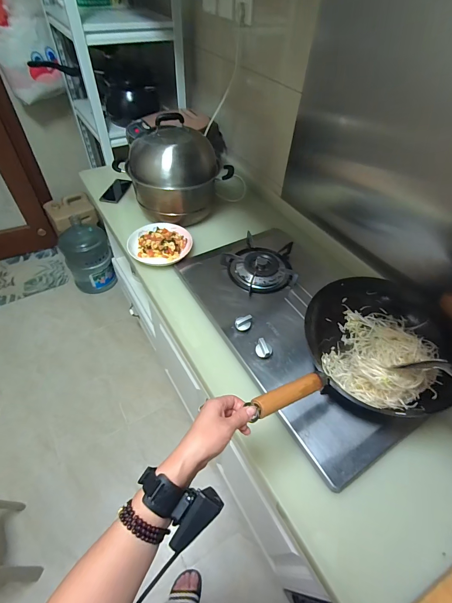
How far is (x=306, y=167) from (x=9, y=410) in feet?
5.596

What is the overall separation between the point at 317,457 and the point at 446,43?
98.0 centimetres

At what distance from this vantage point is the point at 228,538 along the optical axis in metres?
1.187

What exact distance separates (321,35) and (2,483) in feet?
6.091

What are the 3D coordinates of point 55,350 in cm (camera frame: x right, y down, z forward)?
(-99.2, 28.6, 176.5)

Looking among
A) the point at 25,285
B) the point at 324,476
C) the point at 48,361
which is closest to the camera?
the point at 324,476

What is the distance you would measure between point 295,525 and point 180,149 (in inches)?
39.03

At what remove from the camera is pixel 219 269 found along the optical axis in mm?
925

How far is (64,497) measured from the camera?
1217mm

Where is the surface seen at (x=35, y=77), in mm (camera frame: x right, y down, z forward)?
(-900, -1054, 1430)

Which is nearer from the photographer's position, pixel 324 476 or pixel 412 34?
pixel 324 476

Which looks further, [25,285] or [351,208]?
[25,285]

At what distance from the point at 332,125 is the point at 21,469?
68.20 inches

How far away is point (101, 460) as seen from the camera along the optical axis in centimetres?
131.5

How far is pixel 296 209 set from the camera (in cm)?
109.4

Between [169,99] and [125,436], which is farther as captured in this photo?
[169,99]

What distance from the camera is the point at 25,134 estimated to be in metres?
1.708

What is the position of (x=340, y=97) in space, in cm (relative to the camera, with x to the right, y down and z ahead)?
(33.0, -58.8, 87.5)

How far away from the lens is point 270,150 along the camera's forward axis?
1187mm

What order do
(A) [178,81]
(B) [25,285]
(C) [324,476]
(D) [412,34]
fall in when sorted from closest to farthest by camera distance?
(C) [324,476]
(D) [412,34]
(A) [178,81]
(B) [25,285]

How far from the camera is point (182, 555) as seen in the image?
42.75 inches

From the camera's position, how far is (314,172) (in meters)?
1.012

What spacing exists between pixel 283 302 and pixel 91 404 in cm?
114.6
